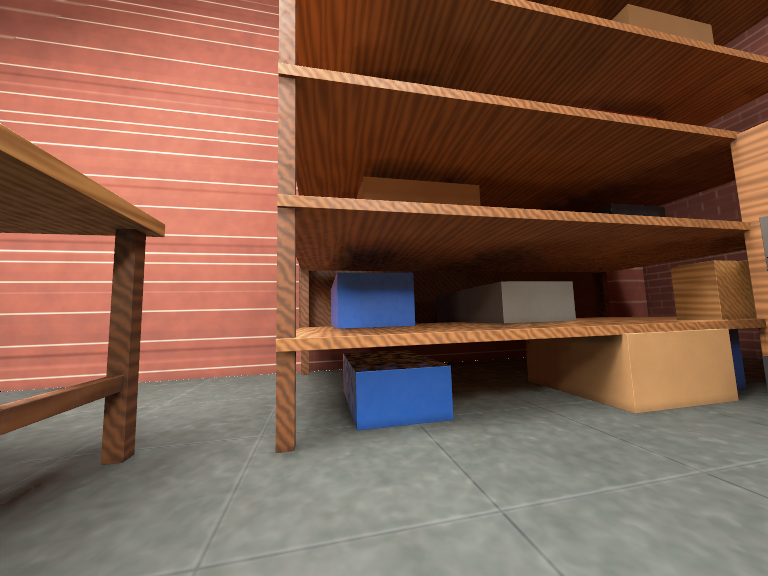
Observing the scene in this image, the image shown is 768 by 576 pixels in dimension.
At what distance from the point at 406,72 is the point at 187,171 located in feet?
6.21

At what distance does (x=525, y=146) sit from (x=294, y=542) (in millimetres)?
1868

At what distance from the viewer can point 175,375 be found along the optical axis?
2230mm

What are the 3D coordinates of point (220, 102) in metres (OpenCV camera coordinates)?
(-1.396, -1.584, 2.509)

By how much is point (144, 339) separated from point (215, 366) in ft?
1.78

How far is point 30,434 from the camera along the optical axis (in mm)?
1184

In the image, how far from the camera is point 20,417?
0.61 m

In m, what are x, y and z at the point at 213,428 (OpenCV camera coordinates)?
(-0.693, 0.571, 1.193)

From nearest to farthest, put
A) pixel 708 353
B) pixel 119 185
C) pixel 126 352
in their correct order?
pixel 126 352 → pixel 708 353 → pixel 119 185

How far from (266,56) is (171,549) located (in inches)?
132.71

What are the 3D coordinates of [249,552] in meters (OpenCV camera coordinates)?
(-0.251, 0.494, 0.549)

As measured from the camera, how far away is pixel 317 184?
196.3 centimetres

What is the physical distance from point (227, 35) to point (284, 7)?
2.11 m

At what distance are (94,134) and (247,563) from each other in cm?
315.2

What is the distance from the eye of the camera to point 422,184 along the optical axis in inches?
66.03

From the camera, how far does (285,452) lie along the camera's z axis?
959 mm

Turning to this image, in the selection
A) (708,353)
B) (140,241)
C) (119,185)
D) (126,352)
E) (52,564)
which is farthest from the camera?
(119,185)

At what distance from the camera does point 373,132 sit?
1.43m

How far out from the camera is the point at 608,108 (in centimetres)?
203.5

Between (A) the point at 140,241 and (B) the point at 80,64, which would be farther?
(B) the point at 80,64

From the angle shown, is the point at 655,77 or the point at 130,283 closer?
the point at 130,283

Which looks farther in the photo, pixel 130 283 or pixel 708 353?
pixel 708 353

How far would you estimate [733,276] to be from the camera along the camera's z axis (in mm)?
1571
